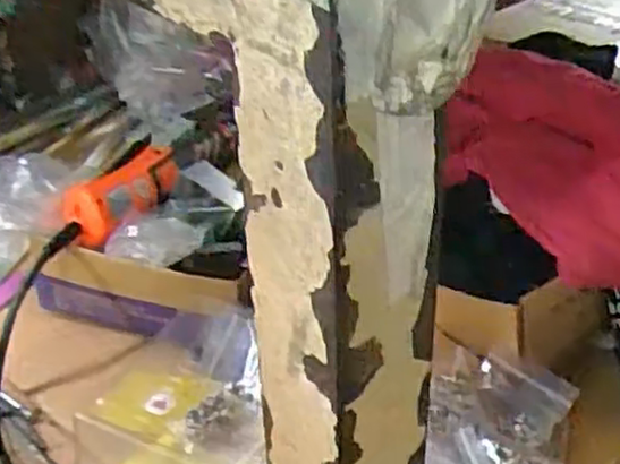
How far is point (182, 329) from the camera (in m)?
0.59
